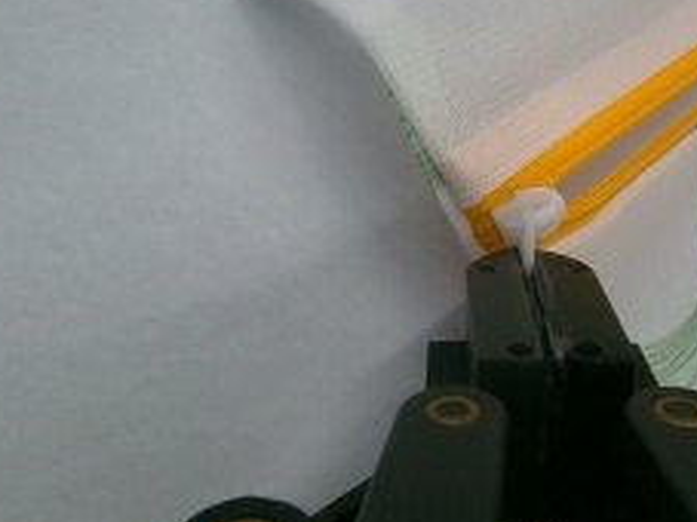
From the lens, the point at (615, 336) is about 8 cm away.
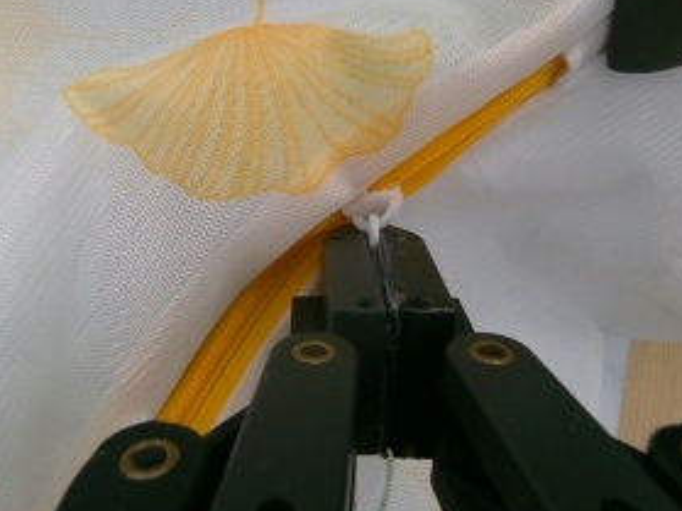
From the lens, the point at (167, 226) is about 9 cm away.
